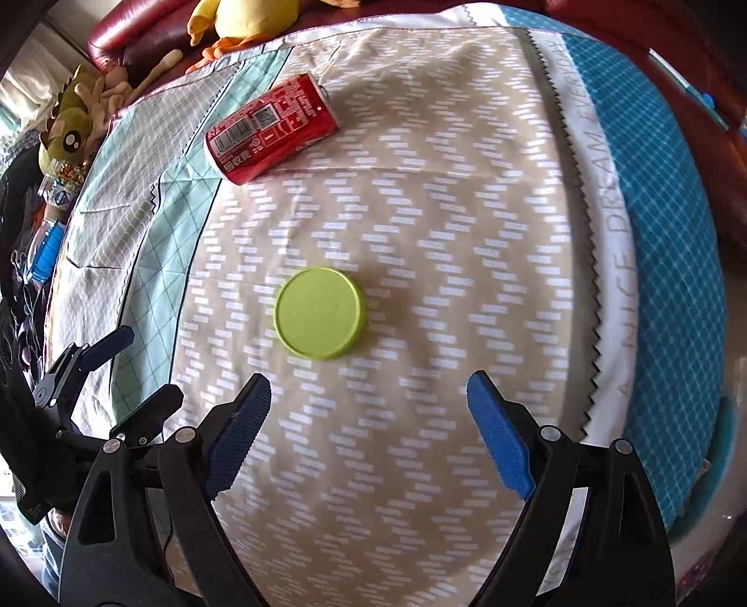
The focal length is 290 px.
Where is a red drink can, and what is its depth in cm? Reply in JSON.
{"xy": [292, 116], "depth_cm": 16.1}
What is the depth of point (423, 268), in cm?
16.8
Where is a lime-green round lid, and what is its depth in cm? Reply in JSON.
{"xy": [320, 317], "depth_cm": 16.3}
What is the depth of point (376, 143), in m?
0.191
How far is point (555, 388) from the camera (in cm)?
13.5
